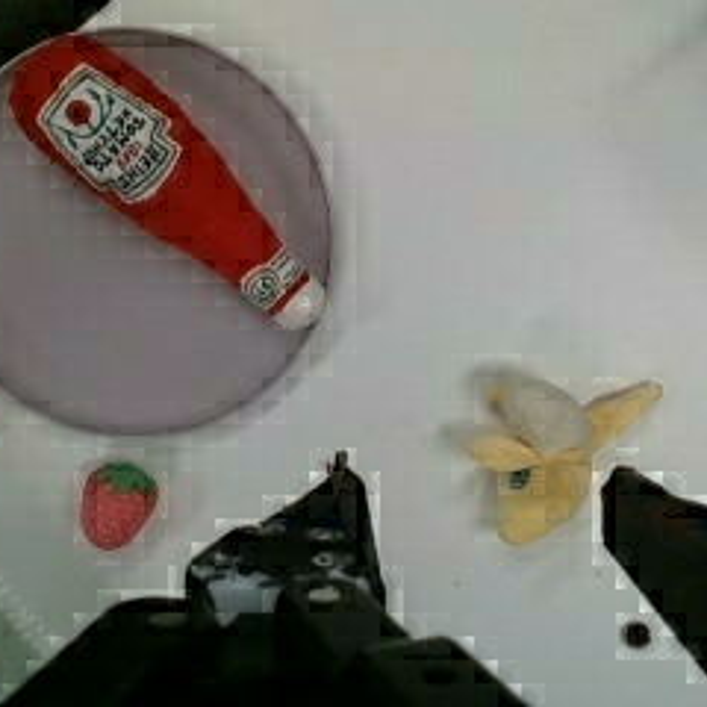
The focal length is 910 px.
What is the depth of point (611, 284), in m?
0.60
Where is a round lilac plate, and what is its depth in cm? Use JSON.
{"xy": [42, 322], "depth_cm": 58.2}
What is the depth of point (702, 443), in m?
0.60
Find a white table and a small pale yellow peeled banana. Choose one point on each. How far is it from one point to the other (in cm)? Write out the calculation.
White table: pixel (614, 178), depth ~ 59.4 cm
Small pale yellow peeled banana: pixel (546, 449), depth ~ 56.8 cm
Offset across the image ~ 18.1 cm
Depth offset = 59.4 - 56.8 = 2.6 cm
Distance = sqrt(offset across the image**2 + depth offset**2) = sqrt(18.1**2 + 2.6**2) = 18.3 cm
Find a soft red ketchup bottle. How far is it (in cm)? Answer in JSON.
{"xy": [160, 169], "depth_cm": 52.5}
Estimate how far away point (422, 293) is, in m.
0.59
